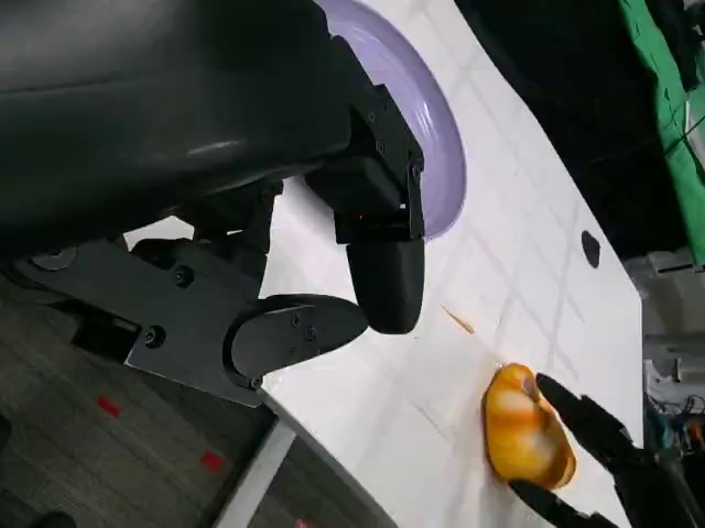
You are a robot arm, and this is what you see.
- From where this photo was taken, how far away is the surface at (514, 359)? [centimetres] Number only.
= 42.6
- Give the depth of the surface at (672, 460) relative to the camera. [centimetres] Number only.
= 30.3
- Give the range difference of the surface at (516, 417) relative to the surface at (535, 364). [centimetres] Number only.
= -9.3
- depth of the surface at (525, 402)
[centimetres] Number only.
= 36.3
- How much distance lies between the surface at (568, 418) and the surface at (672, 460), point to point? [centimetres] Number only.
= 7.0
